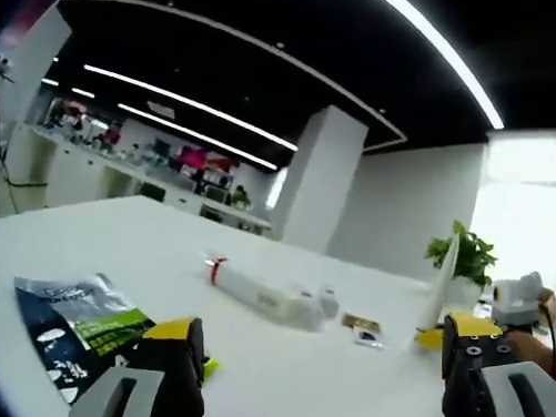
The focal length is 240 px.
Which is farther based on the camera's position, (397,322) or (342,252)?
(342,252)

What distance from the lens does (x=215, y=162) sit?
526.4 cm

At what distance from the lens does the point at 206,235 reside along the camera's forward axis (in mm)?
677

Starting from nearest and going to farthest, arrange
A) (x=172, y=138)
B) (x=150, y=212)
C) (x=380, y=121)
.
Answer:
1. (x=150, y=212)
2. (x=380, y=121)
3. (x=172, y=138)

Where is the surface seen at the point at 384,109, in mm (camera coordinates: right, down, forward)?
(1368, -1342, 2704)

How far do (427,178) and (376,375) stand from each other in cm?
321.8

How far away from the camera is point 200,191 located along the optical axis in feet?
14.79

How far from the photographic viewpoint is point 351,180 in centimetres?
322.3

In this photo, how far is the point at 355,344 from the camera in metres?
0.26

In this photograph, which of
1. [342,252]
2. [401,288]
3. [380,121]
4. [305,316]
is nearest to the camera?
[305,316]

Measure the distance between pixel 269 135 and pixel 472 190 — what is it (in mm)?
3926

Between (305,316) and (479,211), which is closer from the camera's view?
(305,316)

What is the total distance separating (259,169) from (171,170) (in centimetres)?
206.6

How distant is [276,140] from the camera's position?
4866mm

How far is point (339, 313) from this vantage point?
371 millimetres

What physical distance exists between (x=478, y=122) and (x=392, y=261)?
217.2 centimetres

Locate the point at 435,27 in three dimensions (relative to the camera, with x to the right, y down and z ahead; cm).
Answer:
(106.9, -136.8, 104.4)

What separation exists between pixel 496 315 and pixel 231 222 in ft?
12.99

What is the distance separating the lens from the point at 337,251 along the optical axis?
4.00m

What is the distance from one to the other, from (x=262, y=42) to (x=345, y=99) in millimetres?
1361

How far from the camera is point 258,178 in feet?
18.33

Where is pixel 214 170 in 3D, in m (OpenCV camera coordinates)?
(-1.454, -0.857, 5.190)
